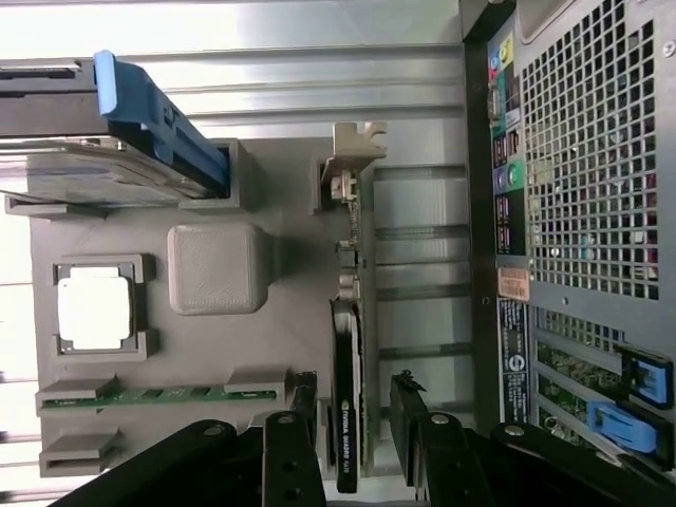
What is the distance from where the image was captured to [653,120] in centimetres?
13.5

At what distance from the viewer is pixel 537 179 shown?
21.0 centimetres

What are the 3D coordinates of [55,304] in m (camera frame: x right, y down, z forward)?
(-0.177, 0.029, 0.259)

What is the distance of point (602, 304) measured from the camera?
163 mm

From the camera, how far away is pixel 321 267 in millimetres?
270

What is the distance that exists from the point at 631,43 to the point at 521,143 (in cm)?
8.0

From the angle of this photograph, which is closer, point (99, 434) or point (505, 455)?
point (505, 455)

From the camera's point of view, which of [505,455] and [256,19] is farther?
[256,19]

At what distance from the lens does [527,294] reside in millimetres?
223

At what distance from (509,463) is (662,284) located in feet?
0.28

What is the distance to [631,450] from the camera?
0.15 meters

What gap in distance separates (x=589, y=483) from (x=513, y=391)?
0.662 ft

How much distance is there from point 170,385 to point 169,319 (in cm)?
4.3

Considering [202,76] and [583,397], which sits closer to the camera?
[583,397]

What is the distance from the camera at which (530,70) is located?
20.8cm

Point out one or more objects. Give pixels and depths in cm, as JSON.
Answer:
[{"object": "gpu", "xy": [346, 316], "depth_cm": 19.6}]

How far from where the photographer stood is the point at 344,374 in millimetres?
194

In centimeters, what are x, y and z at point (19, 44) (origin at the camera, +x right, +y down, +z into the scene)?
(-20.6, -13.8, 26.7)
